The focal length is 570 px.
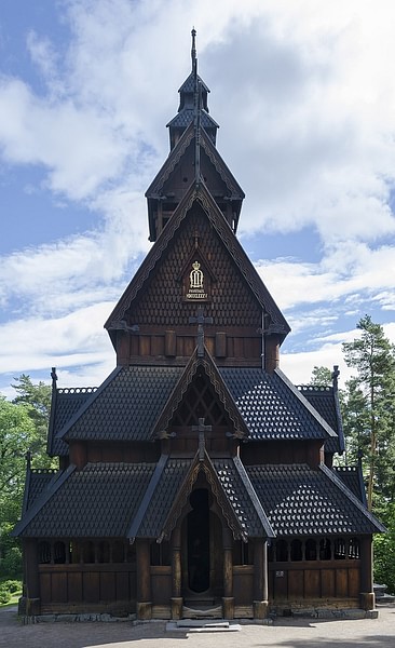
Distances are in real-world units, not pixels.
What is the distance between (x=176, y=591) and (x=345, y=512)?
556 cm

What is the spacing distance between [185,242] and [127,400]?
6.09m

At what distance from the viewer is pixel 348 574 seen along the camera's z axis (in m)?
17.3

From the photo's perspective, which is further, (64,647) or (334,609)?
(334,609)

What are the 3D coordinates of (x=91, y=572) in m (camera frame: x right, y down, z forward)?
(-3.20, 7.50, 17.03)

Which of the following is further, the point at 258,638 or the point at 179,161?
the point at 179,161

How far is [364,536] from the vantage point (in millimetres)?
17109

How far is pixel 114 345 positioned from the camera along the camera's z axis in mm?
20562

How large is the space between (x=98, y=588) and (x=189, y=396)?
6.31 metres

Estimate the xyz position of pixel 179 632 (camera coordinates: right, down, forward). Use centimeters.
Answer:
(-45, 786, 1441)

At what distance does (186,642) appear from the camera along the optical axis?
13391 millimetres

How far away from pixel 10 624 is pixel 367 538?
1095cm

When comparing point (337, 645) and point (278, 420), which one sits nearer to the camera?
point (337, 645)

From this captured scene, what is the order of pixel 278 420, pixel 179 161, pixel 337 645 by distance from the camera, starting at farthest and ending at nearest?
pixel 179 161 → pixel 278 420 → pixel 337 645

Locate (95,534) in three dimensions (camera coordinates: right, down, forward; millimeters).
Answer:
(-2947, 6066, 16328)

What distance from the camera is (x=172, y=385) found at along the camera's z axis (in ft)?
63.4

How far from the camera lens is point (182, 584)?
55.6ft

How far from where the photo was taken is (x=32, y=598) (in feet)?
54.7

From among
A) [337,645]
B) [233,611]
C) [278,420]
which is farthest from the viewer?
[278,420]

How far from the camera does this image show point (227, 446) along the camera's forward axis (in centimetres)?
1750

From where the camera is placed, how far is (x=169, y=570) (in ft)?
51.9

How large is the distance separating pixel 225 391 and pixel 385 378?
24.9 metres

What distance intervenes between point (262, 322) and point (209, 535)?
7415 millimetres
